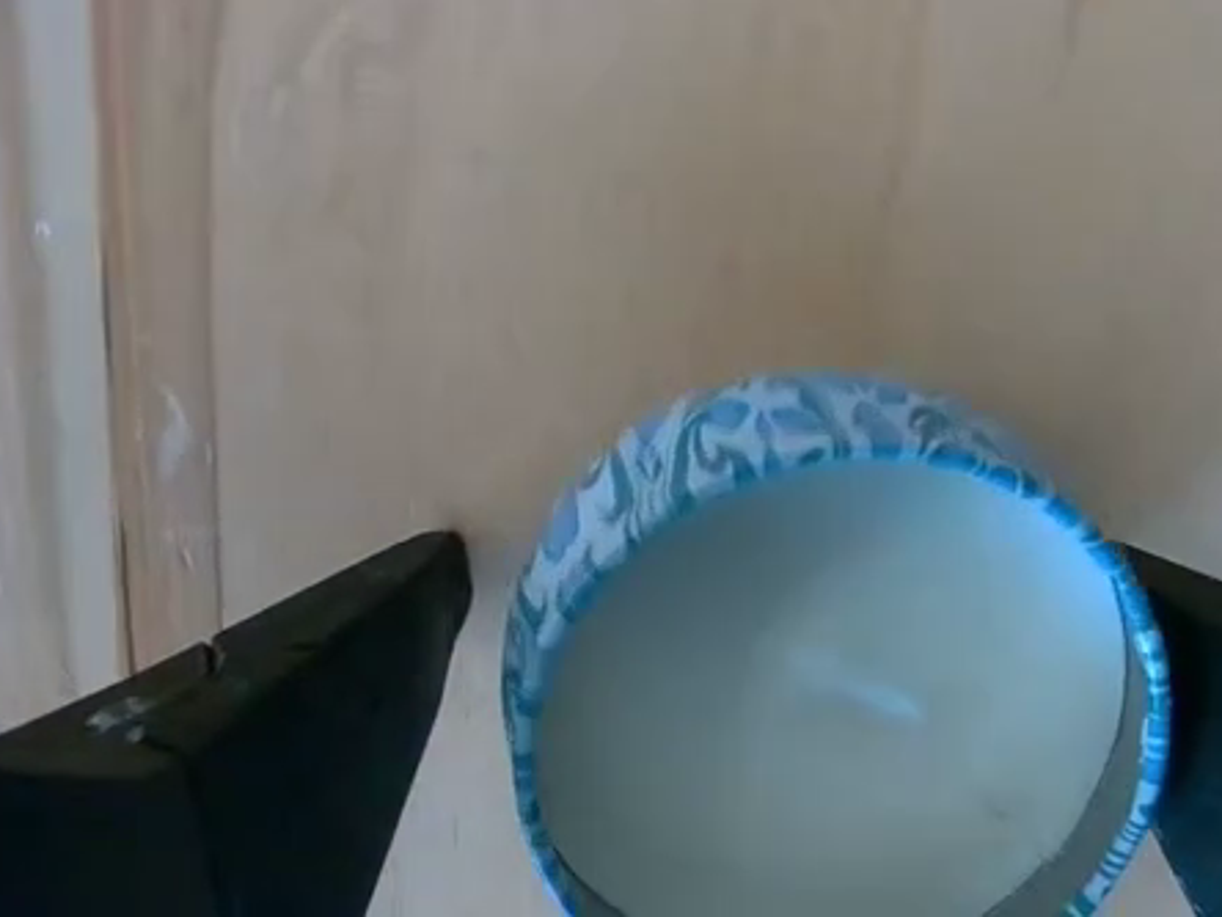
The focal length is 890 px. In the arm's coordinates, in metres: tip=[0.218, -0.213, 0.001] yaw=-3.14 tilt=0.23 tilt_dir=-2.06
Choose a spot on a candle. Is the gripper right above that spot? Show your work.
Candle: at (843, 684)
Going straight down, the gripper lands at: (751, 585)
Gap right in the picture ≈ 0.004 m
Gap up in the picture ≈ -0.002 m
Picture right, in the arm's axes = (cos(yaw), sin(yaw)) = (cos(-3.14), sin(-3.14)) = (-1.000, -0.002)
Picture up, in the arm's axes = (-sin(yaw), cos(yaw)) = (0.002, -1.000)
Move = gap right × picture right + gap up × picture up = 0.004 × (-1.000, -0.002) + (-0.002) × (0.002, -1.000) = (-0.004, 0.002) m
Goal = tip + move = (0.218, -0.213) + (-0.004, 0.002) = (0.214, -0.211) m
Length of the move = √((-0.004)² + 0.002²) = 0.004 m
Lined up (within 0.02 m)? 0.004 < 0.02, so yes
